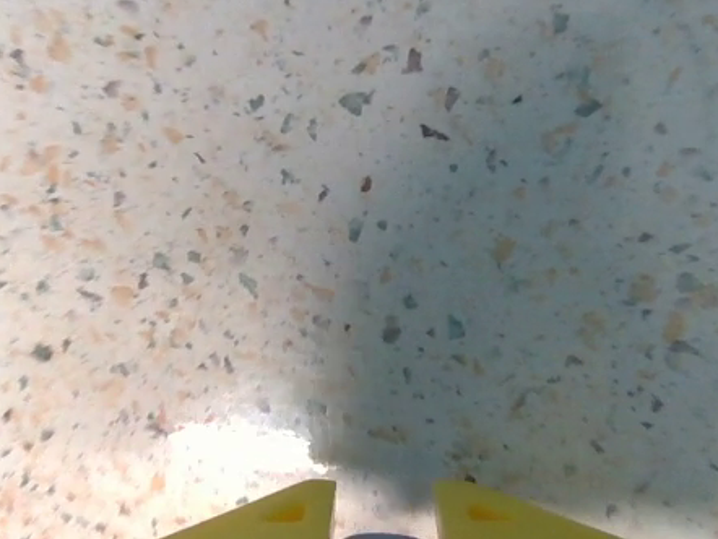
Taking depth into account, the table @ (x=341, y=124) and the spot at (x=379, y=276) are 23 millimeters apart.
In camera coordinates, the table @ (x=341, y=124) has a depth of 92 millimeters.
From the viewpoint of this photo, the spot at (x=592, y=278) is 89 millimeters away.
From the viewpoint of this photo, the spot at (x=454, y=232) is 92 millimeters away.
